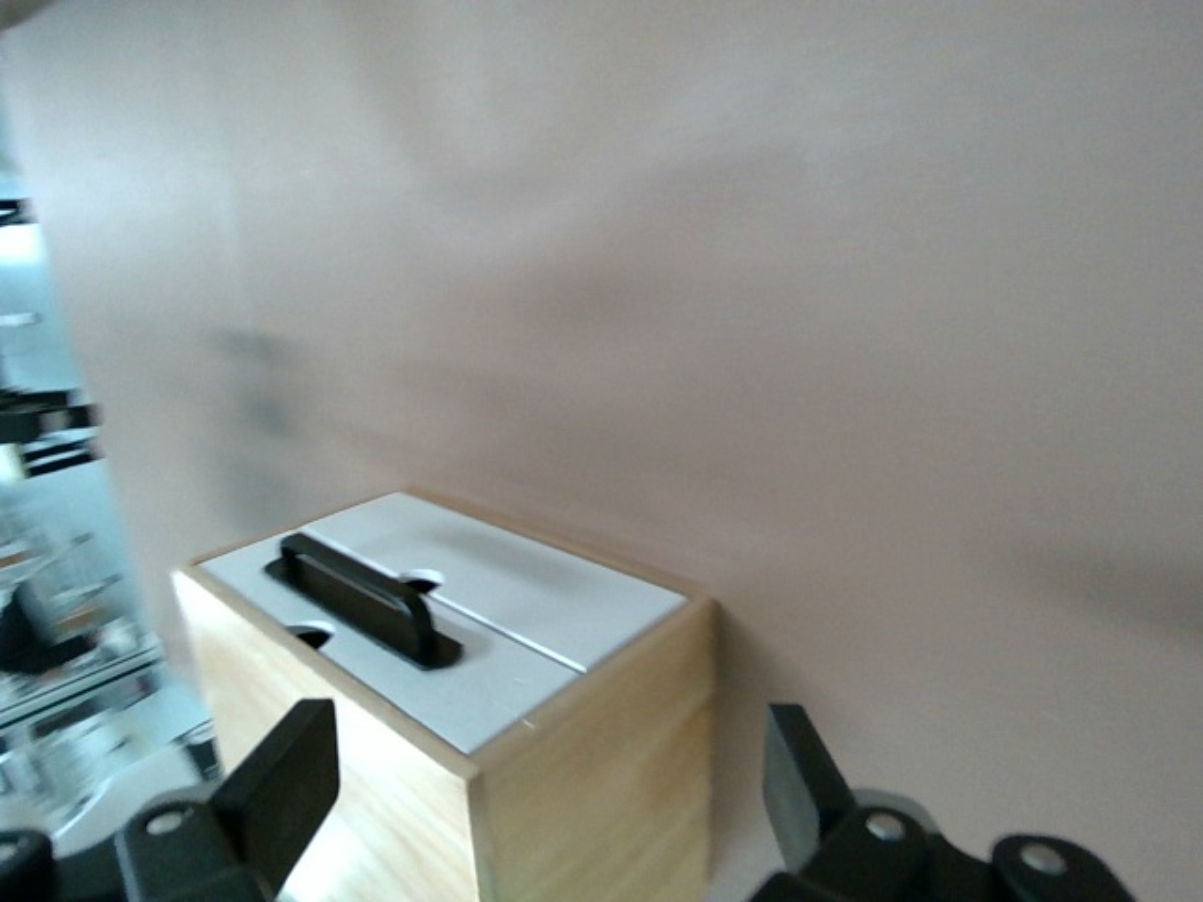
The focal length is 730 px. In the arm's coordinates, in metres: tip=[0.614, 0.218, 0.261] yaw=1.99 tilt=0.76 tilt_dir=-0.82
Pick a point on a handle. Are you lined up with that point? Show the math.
Handle: pixel (359, 598)
Where the gripper would land if lowered vertically: (943, 437)
Gap right in the image ≈ -0.275 m
Gap up in the image ≈ -0.121 m
Image right, in the arm's axes = (cos(yaw), sin(yaw)) = (cos(1.99), sin(1.99)) = (-0.407, 0.913)
Image up, in the arm's axes = (-sin(yaw), cos(yaw)) = (-0.913, -0.407)
Move = gap right * image right + gap up * image up = -0.275 * (-0.407, 0.913) + (-0.121) * (-0.913, -0.407) = (0.222, -0.202) m
Target = tip + move = (0.614, 0.218) + (0.222, -0.202) = (0.836, 0.016) m
Distance to move = sqrt(0.222^2 + (-0.202)^2) = 0.300 m
Lined up (within 0.02 m)? 0.300 >= 0.02, so no
